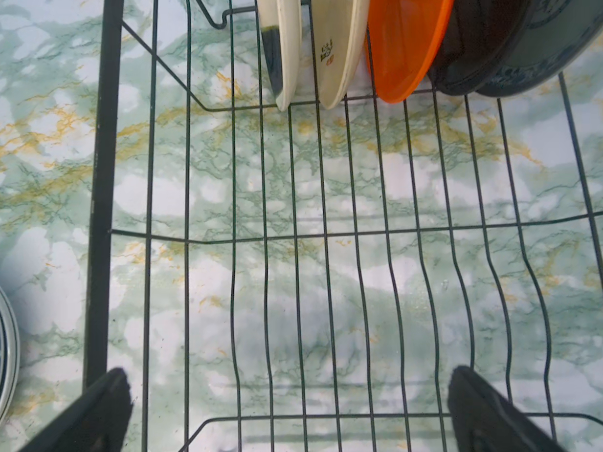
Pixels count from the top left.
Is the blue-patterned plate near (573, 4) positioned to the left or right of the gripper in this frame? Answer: To center on the blue-patterned plate near (573, 4), the arm must translate right.
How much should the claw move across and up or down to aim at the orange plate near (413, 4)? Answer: Lining up the fingers on the orange plate near (413, 4) means moving them 9.2 cm to the right and 10.0 cm up.
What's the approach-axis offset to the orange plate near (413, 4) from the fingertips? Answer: Along the tool axis, the orange plate near (413, 4) sits beyond the tool tip by 20.5 cm.
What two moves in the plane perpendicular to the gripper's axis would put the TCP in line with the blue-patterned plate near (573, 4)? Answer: The sideways and vertical offset from the gripper's axis to the blue-patterned plate near (573, 4) is 18.3 cm to the right and 9.9 cm up.
